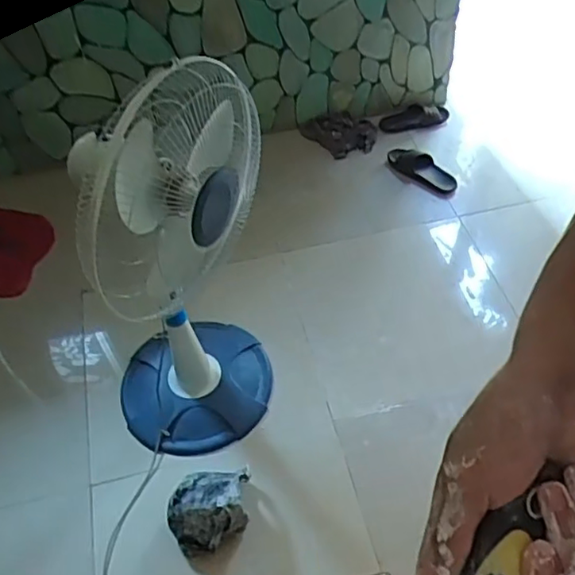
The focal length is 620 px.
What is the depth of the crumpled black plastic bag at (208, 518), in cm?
137.9
